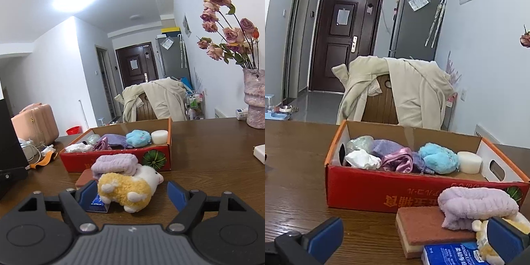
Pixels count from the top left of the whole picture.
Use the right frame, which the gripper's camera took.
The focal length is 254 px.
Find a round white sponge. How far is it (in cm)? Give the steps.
Location: (470, 162)
Endpoints: (469, 152), (469, 174)
Span in pixels = 174 - 152 = 22 px
Actual span ≈ 5.0 cm
Distance from the camera = focal length × actual span / span in pixels = 254 × 5.0 / 22 = 57.7 cm
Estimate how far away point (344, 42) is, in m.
4.12
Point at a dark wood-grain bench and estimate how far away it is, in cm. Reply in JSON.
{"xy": [289, 203], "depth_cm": 33.7}
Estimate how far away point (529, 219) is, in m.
0.41
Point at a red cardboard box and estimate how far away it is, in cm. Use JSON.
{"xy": [404, 192], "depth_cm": 35.1}
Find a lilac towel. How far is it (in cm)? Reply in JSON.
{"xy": [477, 206], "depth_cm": 29.9}
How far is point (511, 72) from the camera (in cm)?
126.1
